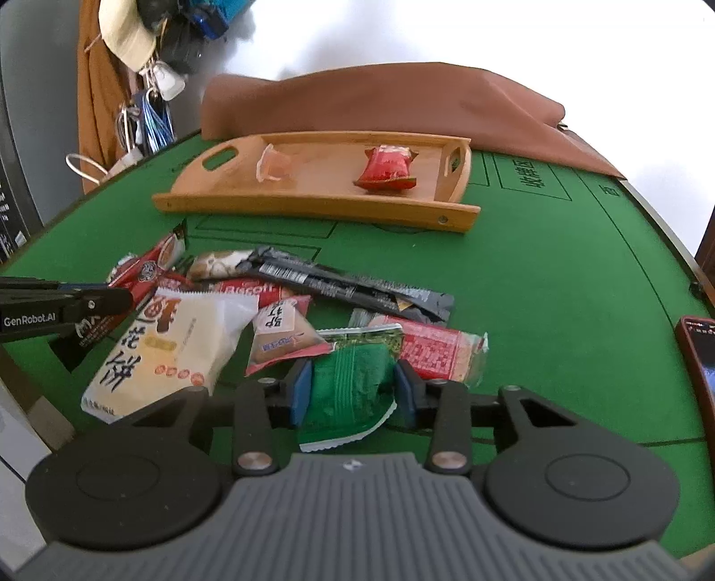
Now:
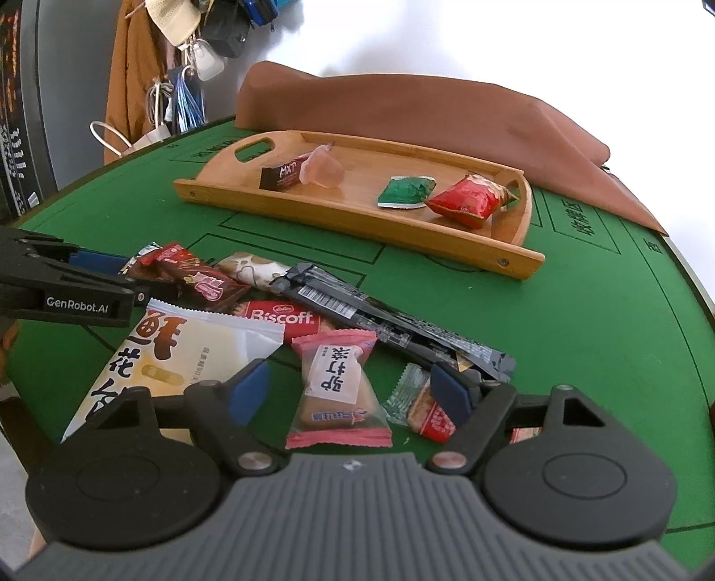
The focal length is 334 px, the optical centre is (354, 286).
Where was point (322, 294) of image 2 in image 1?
[279, 268]
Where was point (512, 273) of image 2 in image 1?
[453, 228]
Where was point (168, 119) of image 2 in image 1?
[139, 141]
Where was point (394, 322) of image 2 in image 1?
[339, 279]
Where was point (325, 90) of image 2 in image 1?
[282, 93]
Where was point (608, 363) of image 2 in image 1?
[553, 295]
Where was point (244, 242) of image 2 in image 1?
[218, 238]
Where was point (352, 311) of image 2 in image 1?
[304, 276]
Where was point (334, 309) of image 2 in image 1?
[289, 278]
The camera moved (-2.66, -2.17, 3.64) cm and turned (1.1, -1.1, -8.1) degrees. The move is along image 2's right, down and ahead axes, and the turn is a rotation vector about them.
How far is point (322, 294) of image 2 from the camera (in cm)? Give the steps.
In image 1: (279, 268)
Lens distortion: small
With the camera's turn undone = (279, 268) rotated by (-1.1, 1.1, 8.1) degrees = (289, 265)
Shift in x = 289 - 322 = -33 px
Pixels from centre = 289 - 354 = -65 px
Depth = (focal length * move right - pixels from centre * move ahead) / shift = (334 * (-2.66) - (-65) * 3.64) / (-33) = (-888.44 - (-236.6)) / (-33) = -651.84 / (-33) = 19.8 cm
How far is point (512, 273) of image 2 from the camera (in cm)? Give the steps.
In image 1: (453, 228)
Lens distortion: too large to triangulate
Estimated depth ~ 24.3 cm
